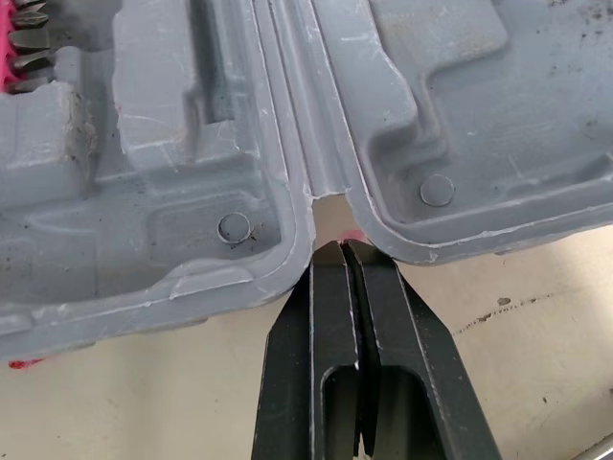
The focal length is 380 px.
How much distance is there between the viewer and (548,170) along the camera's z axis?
0.334ft

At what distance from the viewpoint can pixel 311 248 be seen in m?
0.08

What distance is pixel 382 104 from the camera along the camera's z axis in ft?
0.32

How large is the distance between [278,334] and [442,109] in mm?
82

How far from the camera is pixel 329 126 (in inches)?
3.63

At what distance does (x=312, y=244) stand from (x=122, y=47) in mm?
79

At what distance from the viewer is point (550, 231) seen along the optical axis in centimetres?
7.9

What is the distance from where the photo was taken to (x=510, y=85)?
0.11 metres

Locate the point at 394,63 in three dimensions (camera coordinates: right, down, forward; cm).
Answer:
(2.6, -4.9, 11.0)

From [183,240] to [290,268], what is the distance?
1.71 inches

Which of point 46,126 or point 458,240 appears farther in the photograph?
point 46,126

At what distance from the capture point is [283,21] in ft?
0.33

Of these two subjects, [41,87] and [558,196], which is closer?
[558,196]

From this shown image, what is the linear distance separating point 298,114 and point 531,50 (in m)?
0.08

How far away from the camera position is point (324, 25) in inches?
4.02

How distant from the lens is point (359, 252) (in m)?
0.08

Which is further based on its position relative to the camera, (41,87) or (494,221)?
(41,87)

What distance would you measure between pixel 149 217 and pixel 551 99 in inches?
4.82

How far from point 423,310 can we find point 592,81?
9.3cm

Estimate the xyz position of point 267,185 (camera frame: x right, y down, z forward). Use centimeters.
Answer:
(-1.0, -1.1, 9.5)

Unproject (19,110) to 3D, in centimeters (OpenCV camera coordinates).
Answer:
(-8.1, -3.4, 10.6)
